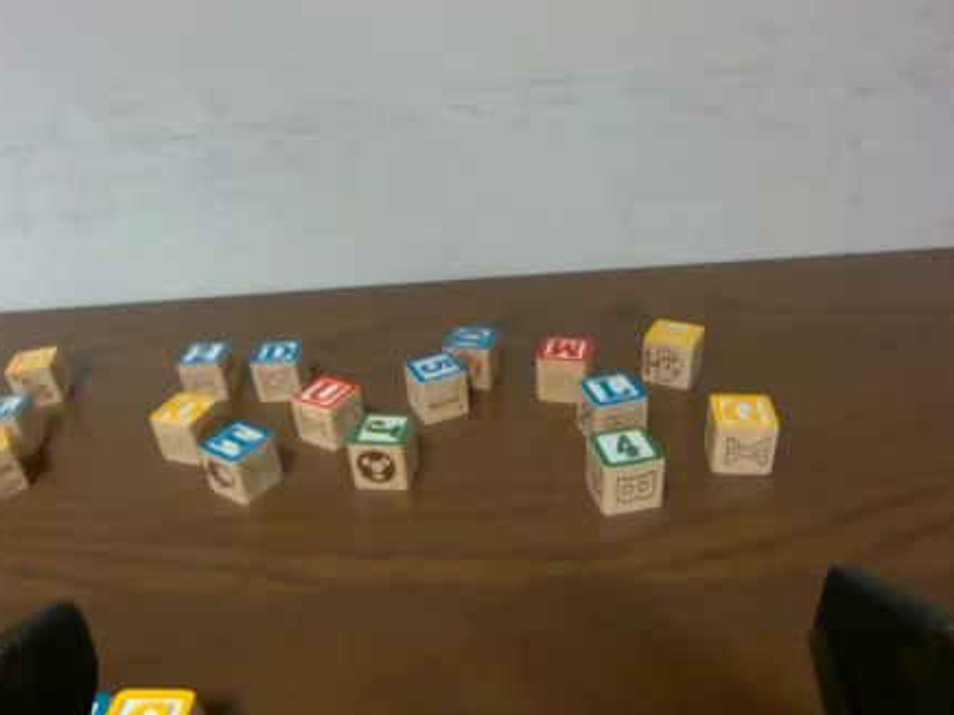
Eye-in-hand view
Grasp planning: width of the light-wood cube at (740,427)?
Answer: ~3.4 centimetres
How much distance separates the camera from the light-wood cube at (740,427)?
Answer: ~35.7 centimetres
